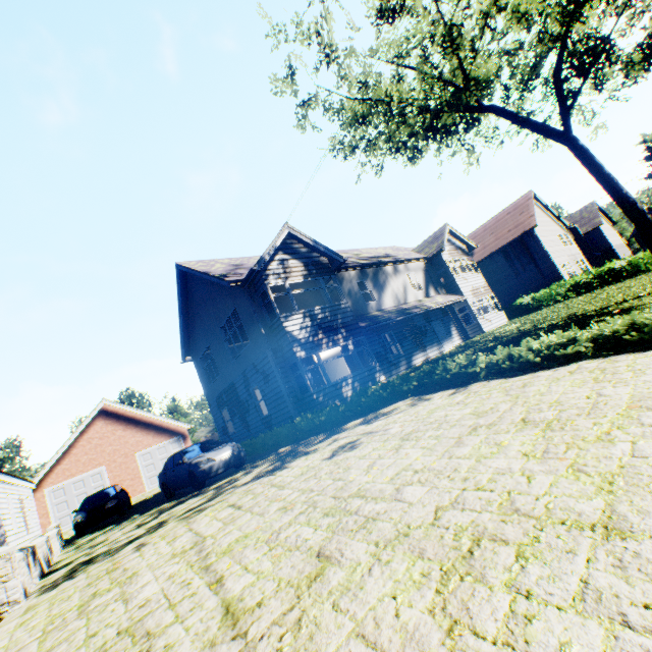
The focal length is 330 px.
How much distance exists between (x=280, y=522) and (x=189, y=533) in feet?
6.88

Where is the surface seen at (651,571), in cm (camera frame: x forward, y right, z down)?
(192, 192, 144)

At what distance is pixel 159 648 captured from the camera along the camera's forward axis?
290 cm

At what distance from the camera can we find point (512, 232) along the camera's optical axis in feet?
105

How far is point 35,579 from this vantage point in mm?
7070

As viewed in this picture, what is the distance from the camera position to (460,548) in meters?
2.71

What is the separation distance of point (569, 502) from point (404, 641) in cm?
179

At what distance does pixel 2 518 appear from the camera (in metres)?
12.8

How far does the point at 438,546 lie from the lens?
2.84m

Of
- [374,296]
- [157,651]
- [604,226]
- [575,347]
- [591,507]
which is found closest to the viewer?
[591,507]

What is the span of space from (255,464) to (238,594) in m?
8.84

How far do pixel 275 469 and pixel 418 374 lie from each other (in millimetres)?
5398

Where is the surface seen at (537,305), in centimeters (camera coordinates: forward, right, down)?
(2797, 1814, -179)

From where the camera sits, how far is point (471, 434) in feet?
17.1

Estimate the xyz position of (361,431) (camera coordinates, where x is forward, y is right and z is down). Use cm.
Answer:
(833, 90, 269)

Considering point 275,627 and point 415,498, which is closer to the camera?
point 275,627

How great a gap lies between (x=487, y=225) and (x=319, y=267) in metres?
29.3

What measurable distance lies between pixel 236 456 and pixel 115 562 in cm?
649

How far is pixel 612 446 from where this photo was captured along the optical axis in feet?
11.0

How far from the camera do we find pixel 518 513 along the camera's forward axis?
287 centimetres

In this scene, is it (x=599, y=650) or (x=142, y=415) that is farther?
(x=142, y=415)

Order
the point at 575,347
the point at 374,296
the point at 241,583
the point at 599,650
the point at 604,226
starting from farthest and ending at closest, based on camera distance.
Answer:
the point at 604,226, the point at 374,296, the point at 575,347, the point at 241,583, the point at 599,650

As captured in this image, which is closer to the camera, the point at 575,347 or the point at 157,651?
the point at 157,651
